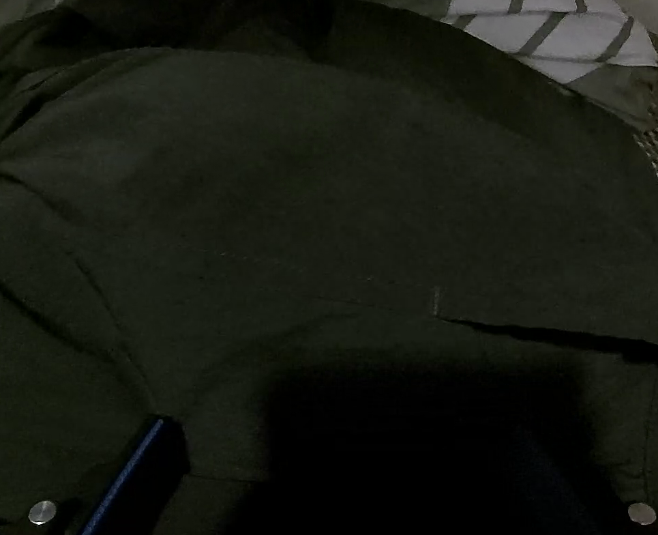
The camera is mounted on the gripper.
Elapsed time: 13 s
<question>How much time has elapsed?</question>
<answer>13 seconds have elapsed.</answer>
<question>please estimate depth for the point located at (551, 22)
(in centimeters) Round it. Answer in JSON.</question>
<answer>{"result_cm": 26}</answer>
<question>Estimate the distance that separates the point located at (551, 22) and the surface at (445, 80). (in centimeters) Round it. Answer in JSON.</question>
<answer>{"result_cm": 18}</answer>
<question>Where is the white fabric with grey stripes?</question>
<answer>Behind the dark fabric, at the top right</answer>
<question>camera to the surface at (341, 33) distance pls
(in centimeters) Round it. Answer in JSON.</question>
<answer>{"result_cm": 21}</answer>
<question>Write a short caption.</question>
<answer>A dimly lit close view of dark, wrinkled fabric with parts of a gripper at the bottom edge.</answer>
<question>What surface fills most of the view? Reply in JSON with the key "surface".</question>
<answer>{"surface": "dark wrinkled fabric"}</answer>
